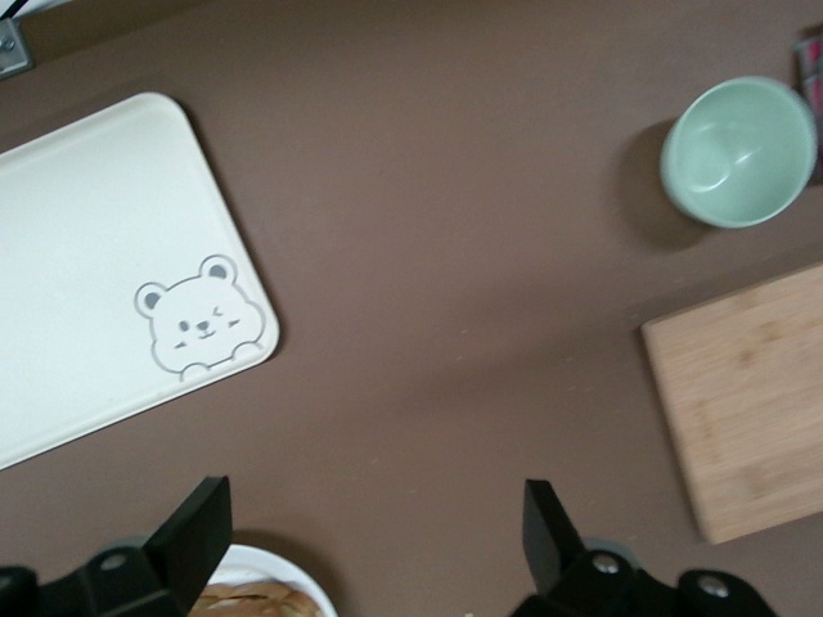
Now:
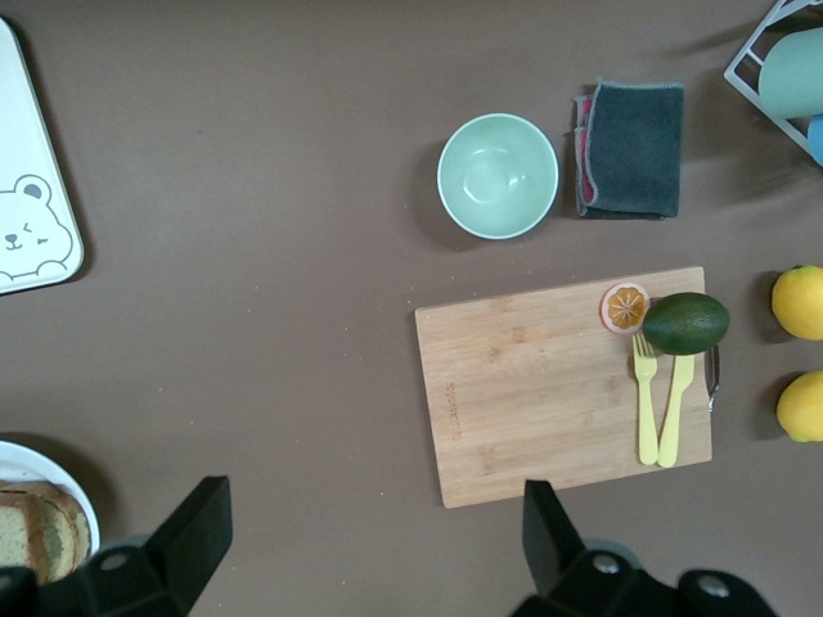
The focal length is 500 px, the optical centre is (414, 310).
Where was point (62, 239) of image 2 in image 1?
[253, 317]
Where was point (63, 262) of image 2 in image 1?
[258, 342]
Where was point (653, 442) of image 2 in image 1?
out of view
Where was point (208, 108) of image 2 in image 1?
[386, 146]
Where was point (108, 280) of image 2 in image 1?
[305, 352]
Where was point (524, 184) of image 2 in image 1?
[761, 157]
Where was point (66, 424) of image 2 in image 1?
[281, 515]
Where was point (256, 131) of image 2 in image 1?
[440, 160]
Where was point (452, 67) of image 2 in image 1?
[644, 45]
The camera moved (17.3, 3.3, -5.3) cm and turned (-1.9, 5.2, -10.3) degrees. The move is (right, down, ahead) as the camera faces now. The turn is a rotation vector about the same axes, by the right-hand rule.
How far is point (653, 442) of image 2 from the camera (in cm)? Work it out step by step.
Same point in image 1: out of view, so can't triangulate
Estimated depth ≈ 58.2 cm
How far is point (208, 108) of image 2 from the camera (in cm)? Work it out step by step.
Same point in image 1: (386, 146)
Lens distortion: small
Without the rotation = (386, 146) rotated by (1.9, -5.2, 10.3) degrees = (372, 120)
Disparity in x = 372 - 208 = 164 px
Pixels from centre = 372 - 414 = -42 px
Depth = (focal length × move right - pixels from centre × move ahead) / disparity = (500 × 17.3 - (-42) × (-5.3)) / 164 = (8650 - 222.6) / 164 = 8427.4 / 164 = 51.4 cm
